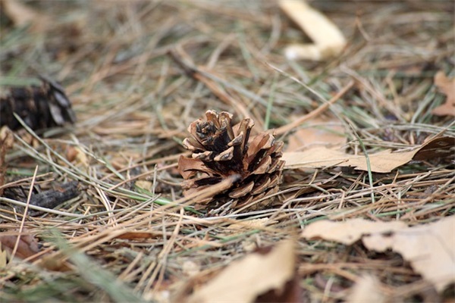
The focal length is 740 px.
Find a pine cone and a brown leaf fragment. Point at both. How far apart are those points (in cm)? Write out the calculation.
Pine cone: at (230, 160), depth ≈ 34.3 cm
Brown leaf fragment: at (376, 158), depth ≈ 35.9 cm
Offset in the image plane ≈ 7.1 cm
Depth offset = 35.9 - 34.3 = 1.6 cm
Distance = √(offset in the image plane² + depth offset²) = √(7.1² + 1.6²) = 7.3 cm
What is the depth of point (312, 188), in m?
0.356
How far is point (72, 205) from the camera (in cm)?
36.9
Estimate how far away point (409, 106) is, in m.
0.437
